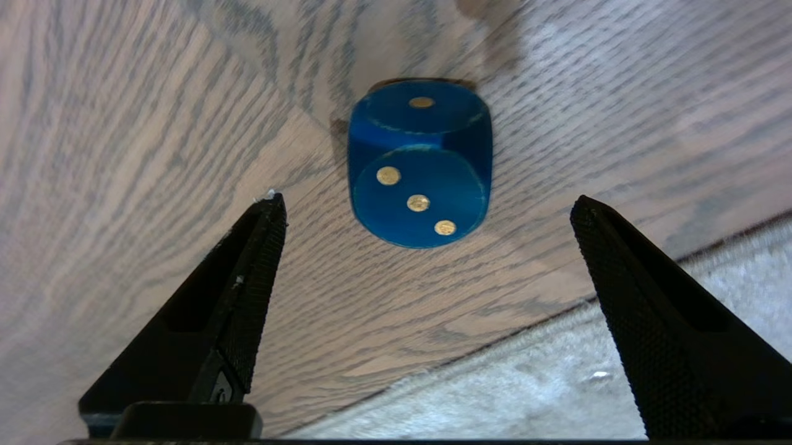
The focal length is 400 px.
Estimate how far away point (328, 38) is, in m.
0.15
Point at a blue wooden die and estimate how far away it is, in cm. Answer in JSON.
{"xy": [419, 122], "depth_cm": 12.3}
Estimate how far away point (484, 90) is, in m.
0.16
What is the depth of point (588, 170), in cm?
18.4
